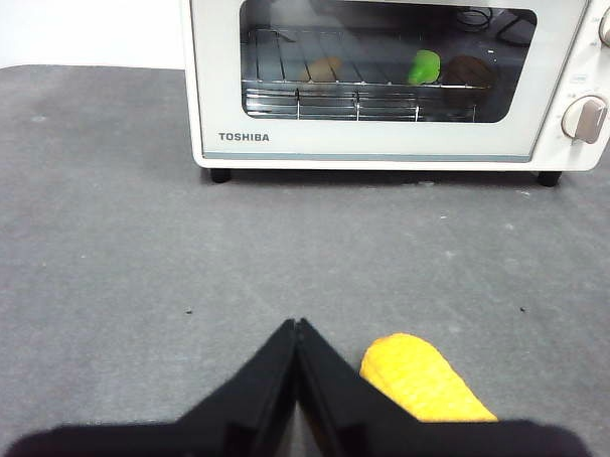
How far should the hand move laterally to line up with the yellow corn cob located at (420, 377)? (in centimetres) right by 5.6
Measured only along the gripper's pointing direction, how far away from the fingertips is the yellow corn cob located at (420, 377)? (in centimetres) 7.0
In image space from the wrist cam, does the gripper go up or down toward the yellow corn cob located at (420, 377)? down
